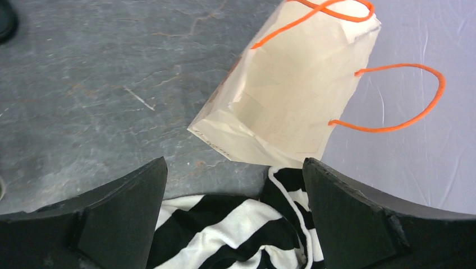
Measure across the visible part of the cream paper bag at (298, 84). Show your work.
Real size ≈ 12.8 cm
Edges: (247, 47), (340, 115)
Size in the image = √((340 − 247)² + (115 − 47)²) = 115 px
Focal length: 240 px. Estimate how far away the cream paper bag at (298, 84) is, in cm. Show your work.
Depth = focal length × real size / size in the image = 240 × 12.8 / 115 = 26.7 cm
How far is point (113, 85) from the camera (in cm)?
44.1
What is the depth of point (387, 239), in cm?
6.6
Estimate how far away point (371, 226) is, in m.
0.074
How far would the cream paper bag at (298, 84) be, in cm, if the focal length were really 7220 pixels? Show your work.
Depth = focal length × real size / size in the image = 7220 × 12.8 / 115 = 803.6 cm
